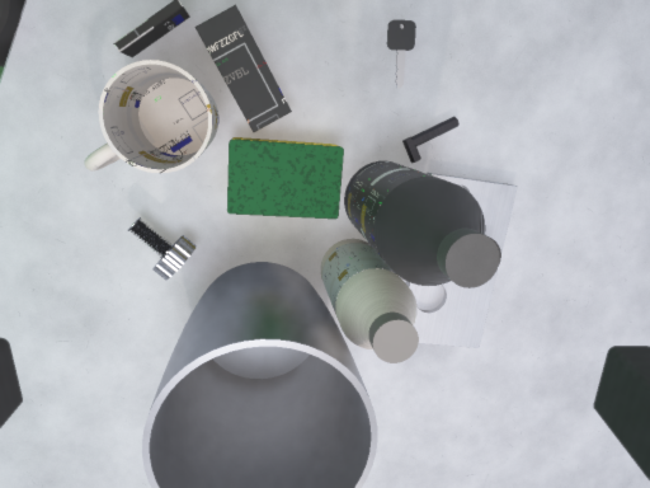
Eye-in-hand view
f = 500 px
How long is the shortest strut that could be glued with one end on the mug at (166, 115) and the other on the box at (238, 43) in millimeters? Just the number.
15
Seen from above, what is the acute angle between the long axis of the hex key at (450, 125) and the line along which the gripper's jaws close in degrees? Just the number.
26
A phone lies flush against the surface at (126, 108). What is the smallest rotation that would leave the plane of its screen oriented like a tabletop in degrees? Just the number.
88
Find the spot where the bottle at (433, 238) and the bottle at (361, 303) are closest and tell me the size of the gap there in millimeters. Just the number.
6
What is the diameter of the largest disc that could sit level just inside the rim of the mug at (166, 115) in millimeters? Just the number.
66
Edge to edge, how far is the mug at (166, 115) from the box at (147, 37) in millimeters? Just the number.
22
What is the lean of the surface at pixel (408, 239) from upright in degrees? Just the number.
29
